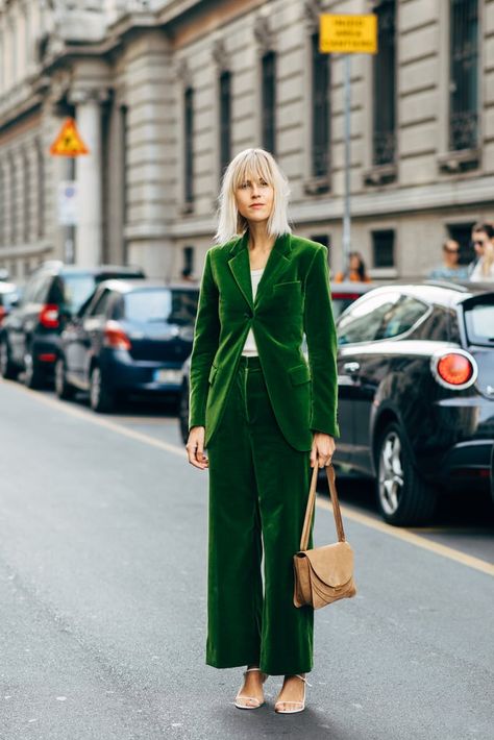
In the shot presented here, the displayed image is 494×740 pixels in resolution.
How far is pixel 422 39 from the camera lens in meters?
23.8

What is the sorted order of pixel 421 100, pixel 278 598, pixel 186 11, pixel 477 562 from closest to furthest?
pixel 278 598
pixel 477 562
pixel 421 100
pixel 186 11

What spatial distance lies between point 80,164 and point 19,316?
72.4ft

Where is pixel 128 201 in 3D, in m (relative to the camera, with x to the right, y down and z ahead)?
(-3.00, -4.26, 40.88)

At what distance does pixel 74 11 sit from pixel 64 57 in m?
1.29

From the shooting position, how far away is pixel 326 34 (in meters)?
17.5

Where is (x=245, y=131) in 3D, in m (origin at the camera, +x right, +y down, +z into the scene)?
(-0.03, -4.82, 32.66)

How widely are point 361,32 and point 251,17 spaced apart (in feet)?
48.8

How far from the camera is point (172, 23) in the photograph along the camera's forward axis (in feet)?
123

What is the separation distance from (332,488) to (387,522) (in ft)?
14.6

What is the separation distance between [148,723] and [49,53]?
1728 inches

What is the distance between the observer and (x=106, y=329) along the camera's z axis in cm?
1753

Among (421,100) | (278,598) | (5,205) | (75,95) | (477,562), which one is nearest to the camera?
(278,598)

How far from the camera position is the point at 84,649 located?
20.3 ft

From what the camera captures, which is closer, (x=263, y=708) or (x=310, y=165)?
(x=263, y=708)

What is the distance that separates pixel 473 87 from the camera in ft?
73.4

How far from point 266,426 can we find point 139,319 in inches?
487

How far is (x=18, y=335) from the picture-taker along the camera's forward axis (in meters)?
23.0

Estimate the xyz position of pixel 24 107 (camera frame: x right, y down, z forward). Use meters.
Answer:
(-7.83, -9.22, 56.78)

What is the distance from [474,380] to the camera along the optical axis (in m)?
8.94

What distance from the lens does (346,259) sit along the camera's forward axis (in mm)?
19125

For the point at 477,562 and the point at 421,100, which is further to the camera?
the point at 421,100

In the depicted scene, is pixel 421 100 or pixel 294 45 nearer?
pixel 421 100
